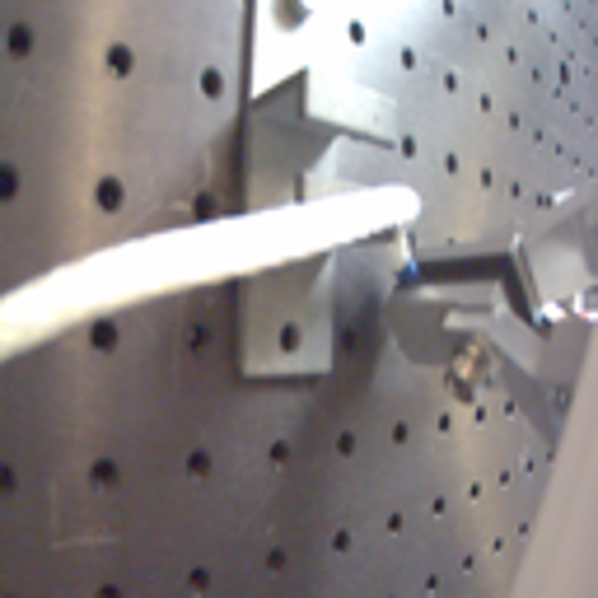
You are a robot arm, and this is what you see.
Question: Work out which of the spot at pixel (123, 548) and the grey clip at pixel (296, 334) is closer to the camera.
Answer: Looks like the spot at pixel (123, 548).

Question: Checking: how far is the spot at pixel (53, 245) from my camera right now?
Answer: Roughly 0.096 meters from the viewpoint.

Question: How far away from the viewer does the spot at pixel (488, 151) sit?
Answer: Maybe 0.188 meters.

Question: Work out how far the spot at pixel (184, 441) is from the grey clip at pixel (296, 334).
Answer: approx 0.037 meters

